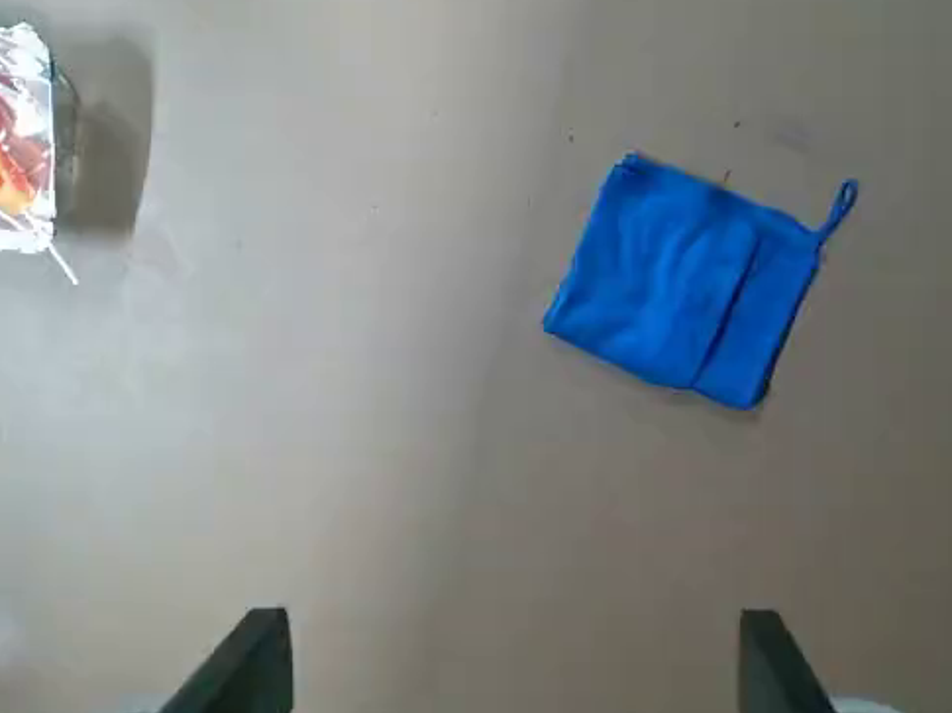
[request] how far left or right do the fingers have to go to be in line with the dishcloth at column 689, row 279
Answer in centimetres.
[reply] Right: 10.2cm
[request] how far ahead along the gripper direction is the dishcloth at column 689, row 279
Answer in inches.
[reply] Roughly 16.5in
